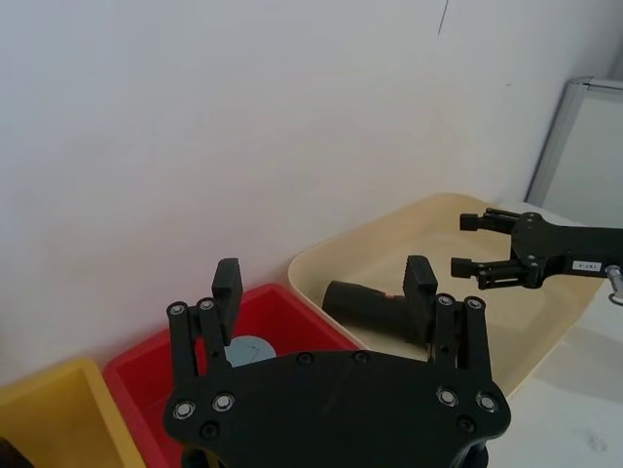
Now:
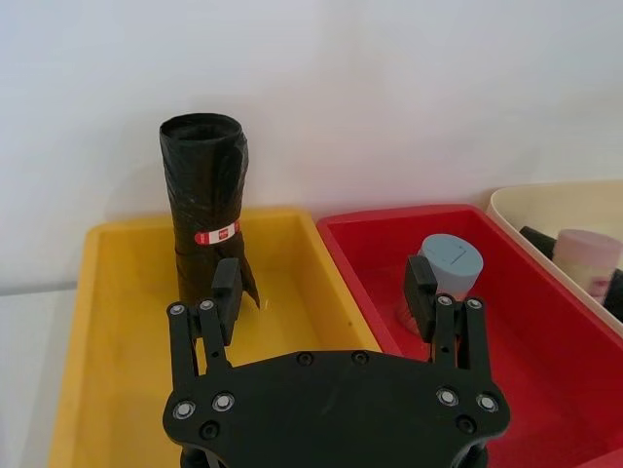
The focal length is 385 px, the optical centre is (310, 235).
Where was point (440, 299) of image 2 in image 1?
on the gripper
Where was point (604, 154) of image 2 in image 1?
[377, 199]
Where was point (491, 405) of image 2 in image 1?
on the gripper
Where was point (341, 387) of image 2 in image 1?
on the gripper
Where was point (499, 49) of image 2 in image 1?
[236, 152]
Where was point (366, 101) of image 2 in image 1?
[108, 239]
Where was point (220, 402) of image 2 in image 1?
on the gripper
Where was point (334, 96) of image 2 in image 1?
[65, 246]
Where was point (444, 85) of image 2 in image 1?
[192, 197]
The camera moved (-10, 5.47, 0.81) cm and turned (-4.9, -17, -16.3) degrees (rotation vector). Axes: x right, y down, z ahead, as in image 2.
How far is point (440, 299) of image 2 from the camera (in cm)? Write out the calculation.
Same point in image 1: it moves with the camera, so can't triangulate
Depth by eye ≈ 15.2 cm
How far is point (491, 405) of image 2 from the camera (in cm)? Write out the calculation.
Same point in image 1: it moves with the camera, so can't triangulate
Depth by eye ≈ 10.7 cm
